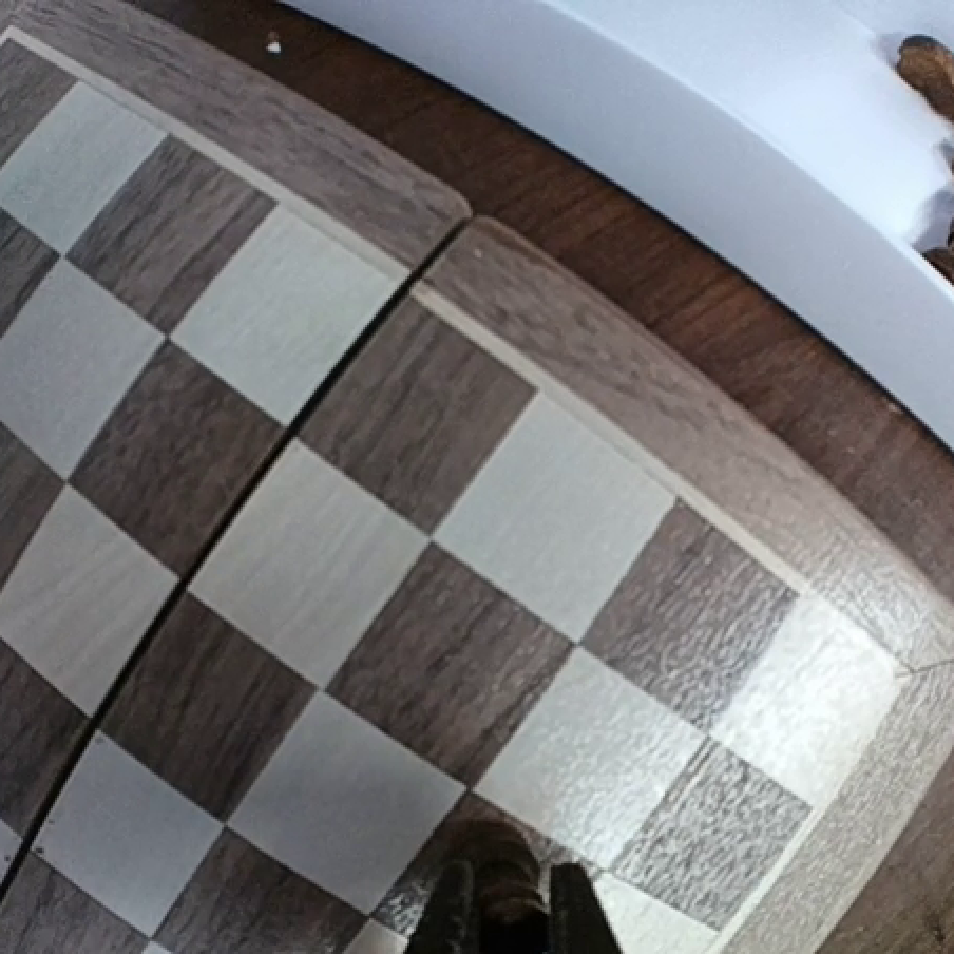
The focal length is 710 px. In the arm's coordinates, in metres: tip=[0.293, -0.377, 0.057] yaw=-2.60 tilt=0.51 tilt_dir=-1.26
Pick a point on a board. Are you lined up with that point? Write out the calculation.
Board: at (720, 454)
Going straight down, the gripper lands at: (513, 895)
Offset right in the picture ≈ 0.038 m
Offset up in the picture ≈ 0.068 m
Picture right, in the arm's axes = (cos(yaw), sin(yaw)) = (cos(-2.60), sin(-2.60)) = (-0.857, -0.516)
Picture up, in the arm's axes = (-sin(yaw), cos(yaw)) = (0.516, -0.857)
Move = offset right * picture right + offset up * picture up = 0.038 * (-0.857, -0.516) + 0.068 * (0.516, -0.857) = (0.003, -0.078) m
Target = tip + move = (0.293, -0.377) + (0.003, -0.078) = (0.296, -0.455) m
Distance to move = sqrt(0.003^2 + (-0.078)^2) = 0.078 m
Lined up (within 0.02 m)? 0.078 >= 0.02, so no
